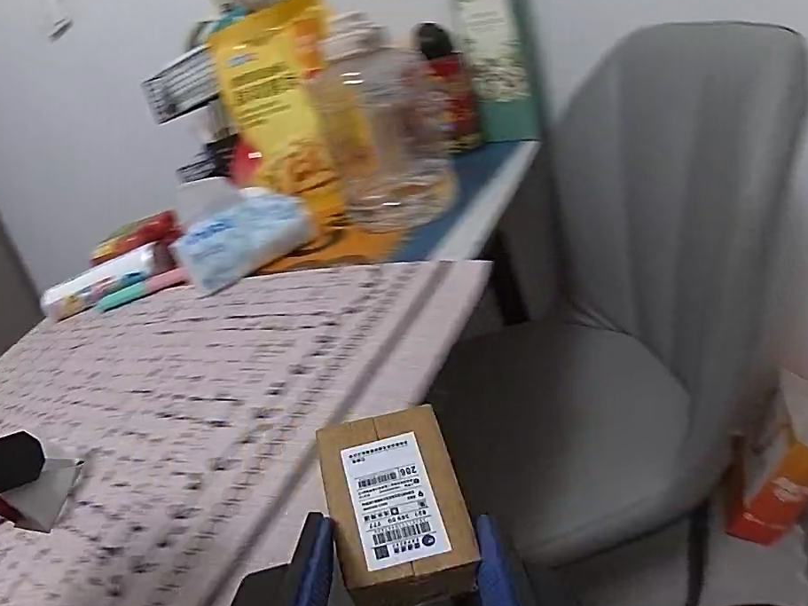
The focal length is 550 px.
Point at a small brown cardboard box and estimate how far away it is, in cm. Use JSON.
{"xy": [408, 546], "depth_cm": 11.4}
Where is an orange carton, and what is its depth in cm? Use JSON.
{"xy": [778, 475], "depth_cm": 74.9}
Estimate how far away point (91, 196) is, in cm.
129.6
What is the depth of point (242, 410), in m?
0.34
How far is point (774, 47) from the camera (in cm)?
34.7
